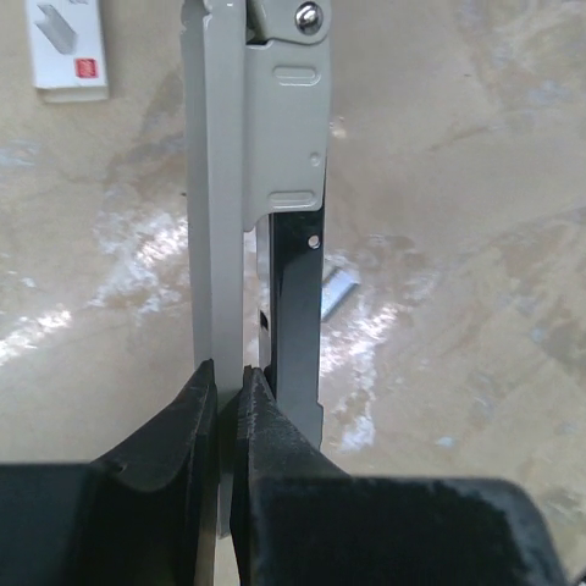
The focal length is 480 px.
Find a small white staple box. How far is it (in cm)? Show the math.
Location: (65, 27)
Edges: (31, 53), (103, 46)
Apparent size = √((103 − 31)² + (53 − 46)²) = 72 px
Actual size ≈ 3.0 cm
Depth = focal length × actual size ÷ apparent size = 480 × 3.0 ÷ 72 = 20.0 cm
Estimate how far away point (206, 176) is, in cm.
10.5
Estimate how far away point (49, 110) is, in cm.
21.8
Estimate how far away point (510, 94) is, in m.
0.251
